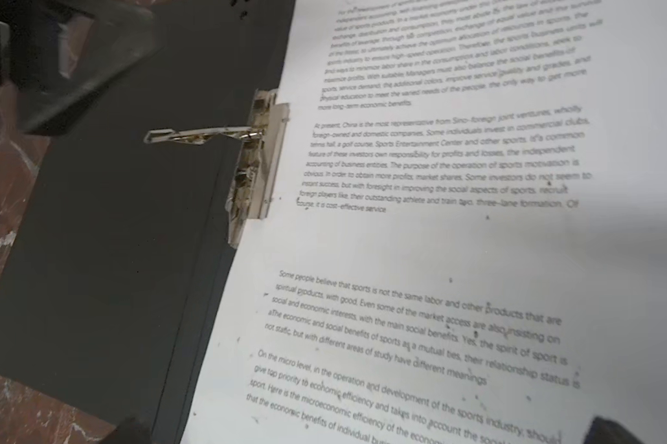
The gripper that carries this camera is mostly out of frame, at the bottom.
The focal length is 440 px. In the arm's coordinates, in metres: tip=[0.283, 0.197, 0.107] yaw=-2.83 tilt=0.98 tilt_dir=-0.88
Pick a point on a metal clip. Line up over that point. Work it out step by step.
Metal clip: pixel (255, 161)
Going straight down, the gripper lands at: (474, 419)
Gap right in the picture ≈ -0.121 m
Gap up in the picture ≈ 0.133 m
Picture right, in the arm's axes = (cos(yaw), sin(yaw)) = (cos(-2.83), sin(-2.83)) = (-0.952, -0.307)
Picture up, in the arm's axes = (-sin(yaw), cos(yaw)) = (0.307, -0.952)
Move = gap right * picture right + gap up * picture up = -0.121 * (-0.952, -0.307) + 0.133 * (0.307, -0.952) = (0.156, -0.089) m
Goal = tip + move = (0.283, 0.197) + (0.156, -0.089) = (0.439, 0.108) m
Length of the move = sqrt(0.156^2 + (-0.089)^2) = 0.180 m
Lined up already (within 0.02 m)? 0.180 >= 0.02, so no
